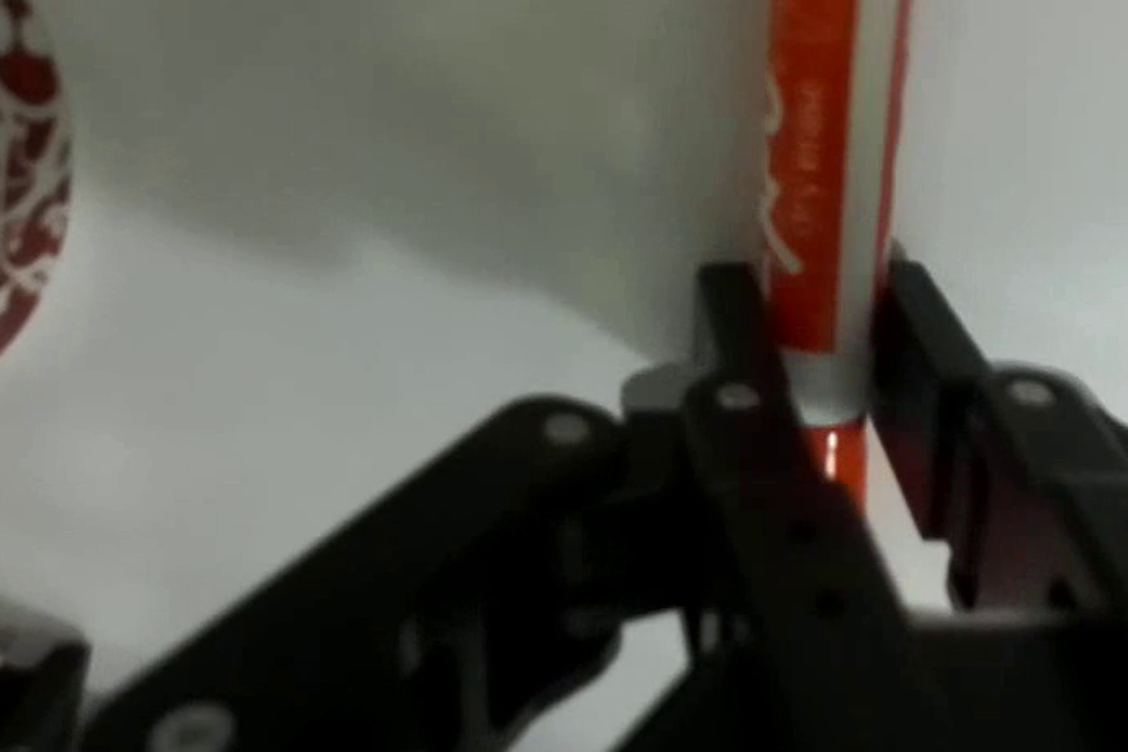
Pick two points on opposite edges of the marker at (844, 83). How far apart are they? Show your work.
True size ≈ 1.6 cm
Edge pixels: (769, 74), (902, 90)
Size in the image = √((902 − 769)² + (90 − 74)²) = 134 px
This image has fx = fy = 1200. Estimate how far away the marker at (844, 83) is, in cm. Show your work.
Depth = focal length × true size / size in the image = 1200 × 1.6 / 134 = 14.3 cm
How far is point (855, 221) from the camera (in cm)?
14.9
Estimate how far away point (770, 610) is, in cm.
8.8
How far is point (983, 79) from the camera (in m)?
0.160
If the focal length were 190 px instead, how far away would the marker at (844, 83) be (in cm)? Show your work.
Depth = focal length × true size / size in the image = 190 × 1.6 / 134 = 2.3 cm
